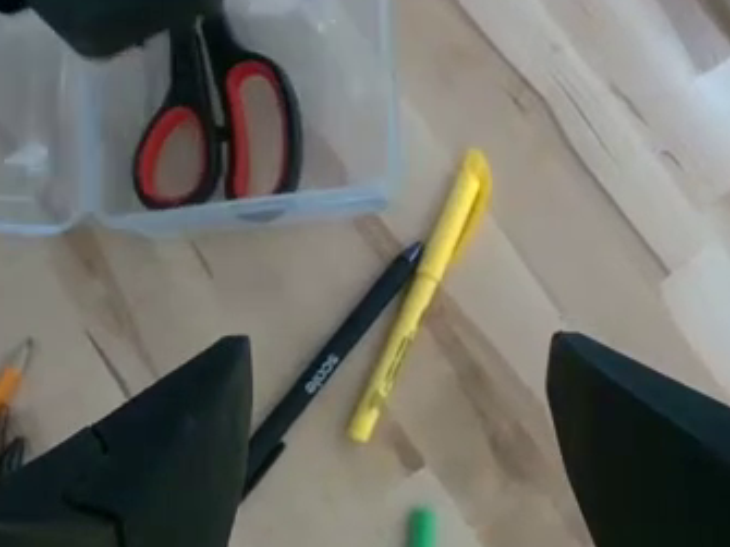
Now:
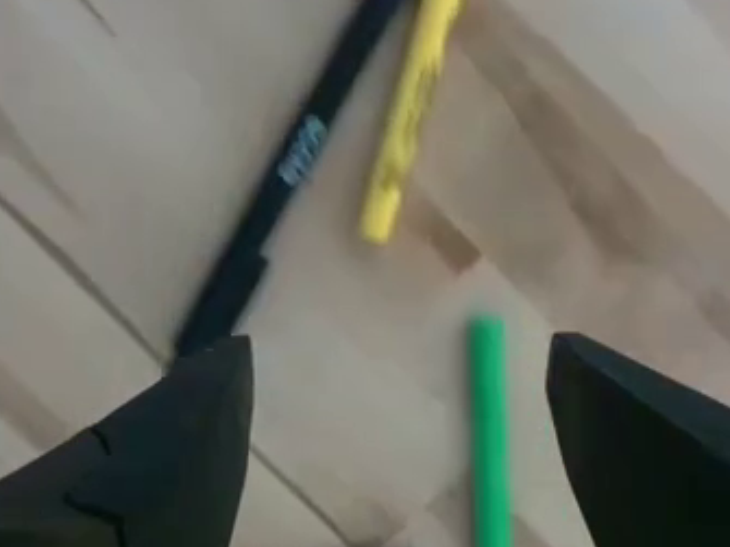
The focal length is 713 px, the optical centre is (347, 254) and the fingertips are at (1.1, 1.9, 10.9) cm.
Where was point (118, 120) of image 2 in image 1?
[206, 335]
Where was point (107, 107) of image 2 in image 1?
[201, 325]
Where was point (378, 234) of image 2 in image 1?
[361, 436]
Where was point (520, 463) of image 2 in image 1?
out of view
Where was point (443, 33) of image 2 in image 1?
[418, 317]
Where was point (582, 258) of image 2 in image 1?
[492, 476]
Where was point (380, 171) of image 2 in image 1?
[368, 395]
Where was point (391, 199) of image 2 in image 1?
[372, 415]
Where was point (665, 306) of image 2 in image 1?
[544, 518]
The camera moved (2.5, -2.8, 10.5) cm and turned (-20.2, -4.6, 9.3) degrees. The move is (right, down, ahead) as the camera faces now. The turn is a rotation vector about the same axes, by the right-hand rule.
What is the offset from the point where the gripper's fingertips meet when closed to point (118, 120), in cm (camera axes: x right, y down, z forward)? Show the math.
Same point in image 1: (206, 335)
Lens distortion: small
Without the rotation = (206, 335) rotated by (20.2, 4.6, -9.3) degrees = (257, 99)
Disparity in x = 257 − 118 = 139 px
Pixels from centre = 257 − 347 = -90 px
Depth = (focal length × move right − pixels from centre × move ahead) / disparity = (713 × 2.5 − (-90) × 10.5) / 139 = (1782.5 − (-945)) / 139 = 2727.5 / 139 = 19.6 cm
Right of the camera = (x − centre x) × depth / focal length = (118 − 347) × 19.6 / 713 = -6.3 cm
Down from the camera = (y − centre y) × depth / focal length = (120 − 254) × 19.6 / 713 = -3.7 cm
Offset = (right, down, depth) − fingertips = (-6.3, -3.7, 19.6) − (1.1, 1.9, 10.9) = (-7.4, -5.6, 8.7) cm
Would closing now pinch that exact spot? no
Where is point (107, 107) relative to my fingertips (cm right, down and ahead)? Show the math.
Same point in image 1: (201, 325)
Lens distortion: small
Without the rotation = (201, 325) rotated by (20.2, 4.6, -9.3) degrees = (250, 90)
Disparity in x = 250 − 107 = 143 px
Pixels from centre = 250 − 347 = -97 px
Depth = (focal length × move right − pixels from centre × move ahead) / disparity = (713 × 2.5 − (-97) × 10.5) / 143 = (1782.5 − (-1018.5)) / 143 = 2801 / 143 = 19.6 cm
Right of the camera = (x − centre x) × depth / focal length = (107 − 347) × 19.6 / 713 = -6.6 cm
Down from the camera = (y − centre y) × depth / focal length = (107 − 254) × 19.6 / 713 = -4.0 cm
Offset = (right, down, depth) − fingertips = (-6.6, -4.0, 19.6) − (1.1, 1.9, 10.9) = (-7.7, -5.9, 8.7) cm
Would closing now pinch that exact spot? no
